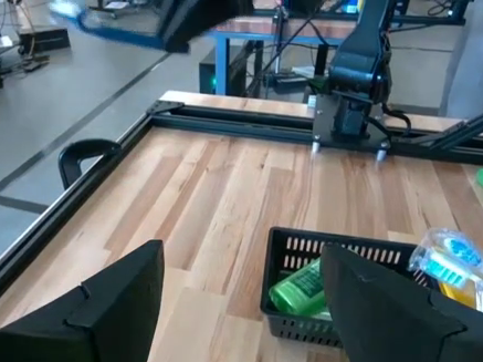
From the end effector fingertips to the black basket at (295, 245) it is 29 cm.
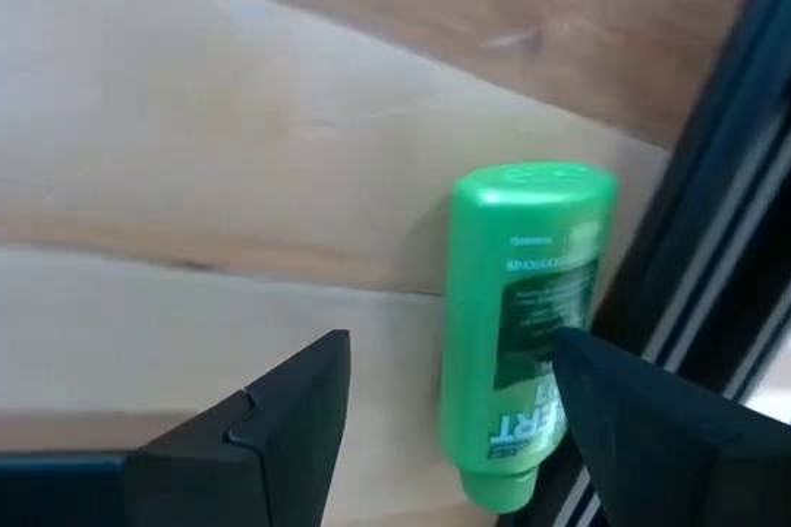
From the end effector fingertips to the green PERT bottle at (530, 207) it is 4 cm.
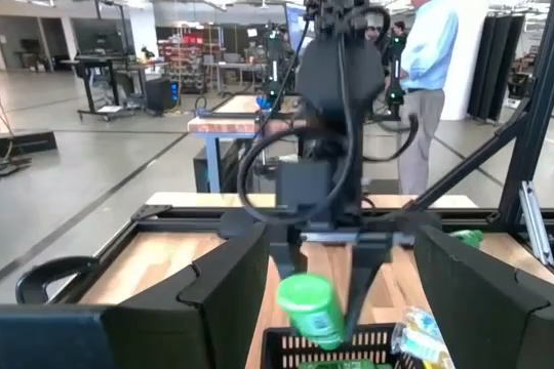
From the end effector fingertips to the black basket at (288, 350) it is 30 cm.
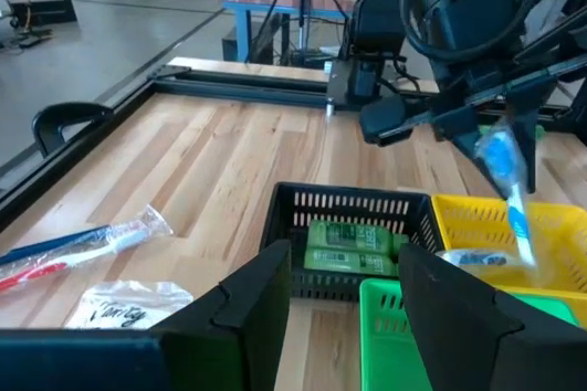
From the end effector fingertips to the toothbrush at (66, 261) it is 32 cm.
